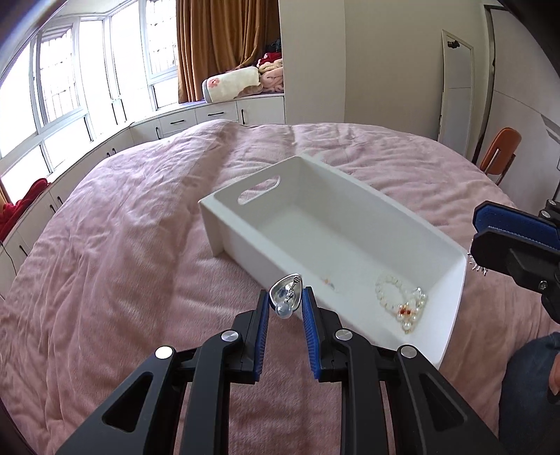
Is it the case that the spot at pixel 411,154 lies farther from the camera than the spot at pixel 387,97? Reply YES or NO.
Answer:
NO
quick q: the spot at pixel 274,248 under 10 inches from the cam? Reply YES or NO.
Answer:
YES
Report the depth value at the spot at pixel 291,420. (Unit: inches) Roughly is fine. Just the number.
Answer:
6
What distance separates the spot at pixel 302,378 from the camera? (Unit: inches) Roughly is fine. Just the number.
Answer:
8
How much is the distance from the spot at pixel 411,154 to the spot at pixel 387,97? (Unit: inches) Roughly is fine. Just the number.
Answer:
35
